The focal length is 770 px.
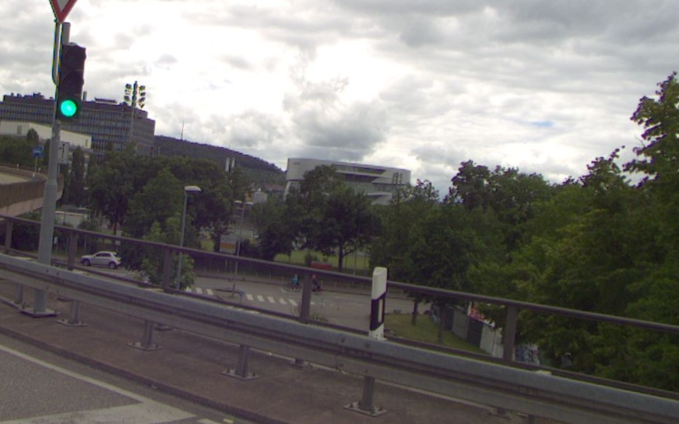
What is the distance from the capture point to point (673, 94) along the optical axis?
2472 centimetres

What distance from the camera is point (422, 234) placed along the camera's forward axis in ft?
182

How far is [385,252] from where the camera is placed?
204ft

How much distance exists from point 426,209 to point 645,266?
37.3 m

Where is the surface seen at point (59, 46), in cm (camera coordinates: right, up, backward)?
(-350, 202, -921)

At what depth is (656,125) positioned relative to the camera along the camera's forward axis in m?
25.2

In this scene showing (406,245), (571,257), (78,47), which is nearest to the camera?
(78,47)

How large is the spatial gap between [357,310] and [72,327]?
6326 cm

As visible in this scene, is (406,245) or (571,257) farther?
(406,245)

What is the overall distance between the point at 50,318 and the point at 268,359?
2833mm

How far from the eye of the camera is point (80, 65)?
29.2 ft

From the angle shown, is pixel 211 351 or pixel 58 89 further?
pixel 58 89

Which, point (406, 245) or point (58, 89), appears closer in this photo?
point (58, 89)

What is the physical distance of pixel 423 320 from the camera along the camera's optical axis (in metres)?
68.8

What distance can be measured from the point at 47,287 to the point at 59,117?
1.98 m

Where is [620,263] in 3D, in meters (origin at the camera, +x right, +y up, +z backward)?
(8.00, -1.46, -24.61)

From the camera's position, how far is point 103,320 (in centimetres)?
934

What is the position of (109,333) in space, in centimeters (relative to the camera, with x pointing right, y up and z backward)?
(-264, -135, -851)

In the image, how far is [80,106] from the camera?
349 inches

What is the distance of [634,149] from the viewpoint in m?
24.9

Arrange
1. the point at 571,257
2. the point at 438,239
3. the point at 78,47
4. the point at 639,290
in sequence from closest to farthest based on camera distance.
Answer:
the point at 78,47, the point at 639,290, the point at 571,257, the point at 438,239

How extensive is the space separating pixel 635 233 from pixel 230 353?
688 inches

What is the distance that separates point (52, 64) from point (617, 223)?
61.3 ft
